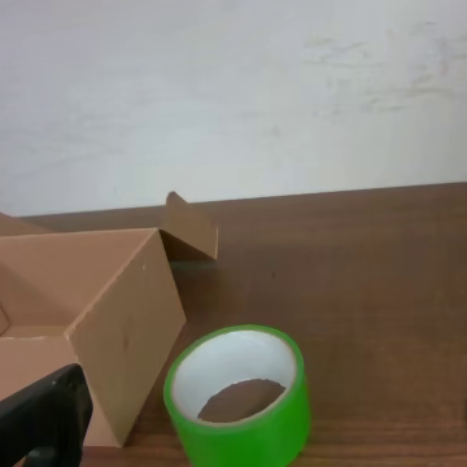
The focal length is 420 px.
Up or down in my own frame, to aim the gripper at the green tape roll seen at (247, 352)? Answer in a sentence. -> In the gripper's frame, pointing straight at the green tape roll seen at (247, 352) requires the gripper to move down.
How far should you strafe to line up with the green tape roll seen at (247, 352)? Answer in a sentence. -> Taken left-right from the claw, the green tape roll is located 0.037 meters left.
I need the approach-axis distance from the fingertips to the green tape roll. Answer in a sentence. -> For the fingertips to be even with the green tape roll, the arm must advance 0.170 meters.
